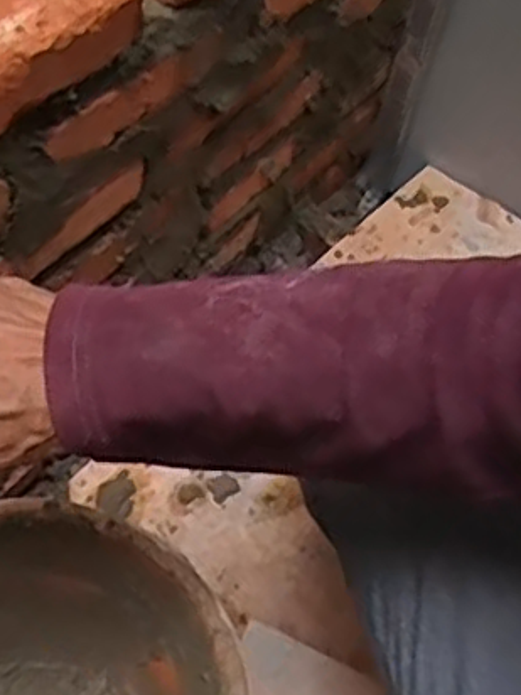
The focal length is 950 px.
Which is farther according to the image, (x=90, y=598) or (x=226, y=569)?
(x=226, y=569)

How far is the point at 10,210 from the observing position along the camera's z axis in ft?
1.849

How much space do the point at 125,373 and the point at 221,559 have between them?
0.407 meters

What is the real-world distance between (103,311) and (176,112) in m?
0.294

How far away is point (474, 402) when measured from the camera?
0.368 m

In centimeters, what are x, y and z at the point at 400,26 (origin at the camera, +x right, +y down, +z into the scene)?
(14.2, -32.5, 94.5)

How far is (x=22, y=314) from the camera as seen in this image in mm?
432

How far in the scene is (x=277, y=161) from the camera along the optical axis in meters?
0.904

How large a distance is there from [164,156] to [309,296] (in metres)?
0.331

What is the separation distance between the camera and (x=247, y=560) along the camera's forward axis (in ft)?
2.573

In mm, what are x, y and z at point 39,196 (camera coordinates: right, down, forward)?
(-139, -95, 587)

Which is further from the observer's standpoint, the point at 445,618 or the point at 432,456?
the point at 445,618

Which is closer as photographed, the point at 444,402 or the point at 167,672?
the point at 444,402

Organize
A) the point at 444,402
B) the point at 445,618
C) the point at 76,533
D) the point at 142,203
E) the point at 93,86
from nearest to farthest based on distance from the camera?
the point at 444,402
the point at 445,618
the point at 93,86
the point at 76,533
the point at 142,203

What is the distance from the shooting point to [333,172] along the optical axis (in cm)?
107.2

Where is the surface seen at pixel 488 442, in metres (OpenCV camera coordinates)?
(0.089, 0.037, 0.380)

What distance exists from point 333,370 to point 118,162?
0.316 metres

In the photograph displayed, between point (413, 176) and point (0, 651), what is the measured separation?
2.242 ft

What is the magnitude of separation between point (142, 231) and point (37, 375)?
0.342 meters

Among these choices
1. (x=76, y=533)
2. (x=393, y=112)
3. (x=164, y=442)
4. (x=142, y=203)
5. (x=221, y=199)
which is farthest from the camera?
(x=393, y=112)

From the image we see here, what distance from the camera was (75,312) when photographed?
431 mm

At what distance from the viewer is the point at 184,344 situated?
411 mm

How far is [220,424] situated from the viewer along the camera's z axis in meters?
0.418
